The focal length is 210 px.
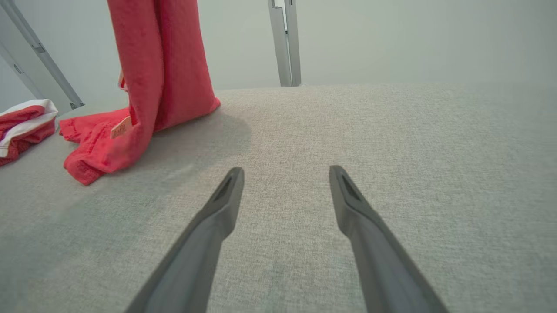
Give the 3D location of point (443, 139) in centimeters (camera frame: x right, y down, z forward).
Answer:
(17.6, -1.8, 22.5)

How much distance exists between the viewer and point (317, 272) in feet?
0.476

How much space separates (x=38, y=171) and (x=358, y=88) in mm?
501

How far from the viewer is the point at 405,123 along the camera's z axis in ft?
0.833

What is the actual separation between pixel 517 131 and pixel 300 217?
258 millimetres

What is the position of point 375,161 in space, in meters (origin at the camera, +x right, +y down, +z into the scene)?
(0.096, 0.005, 0.212)

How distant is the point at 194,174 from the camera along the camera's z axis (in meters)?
0.232

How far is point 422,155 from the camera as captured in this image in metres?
0.211

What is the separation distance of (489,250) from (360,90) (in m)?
0.269

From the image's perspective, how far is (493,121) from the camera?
0.789 ft

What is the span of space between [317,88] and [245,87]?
442 millimetres

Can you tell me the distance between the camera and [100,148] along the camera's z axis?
0.263m

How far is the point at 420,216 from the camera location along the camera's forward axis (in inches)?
6.44

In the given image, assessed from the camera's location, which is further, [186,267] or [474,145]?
[474,145]

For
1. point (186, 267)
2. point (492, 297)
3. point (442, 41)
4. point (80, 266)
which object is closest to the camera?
point (186, 267)

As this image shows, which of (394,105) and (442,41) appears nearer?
(394,105)

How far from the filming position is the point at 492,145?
0.210 meters

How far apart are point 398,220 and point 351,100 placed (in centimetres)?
20.5

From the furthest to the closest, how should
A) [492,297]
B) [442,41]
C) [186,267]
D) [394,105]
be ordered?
[442,41]
[394,105]
[492,297]
[186,267]

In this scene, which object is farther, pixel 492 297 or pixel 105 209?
pixel 105 209

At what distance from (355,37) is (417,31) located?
6.19 inches

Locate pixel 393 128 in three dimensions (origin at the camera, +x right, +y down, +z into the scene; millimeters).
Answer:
(135, -32, 250)

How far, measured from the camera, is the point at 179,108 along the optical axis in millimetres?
287
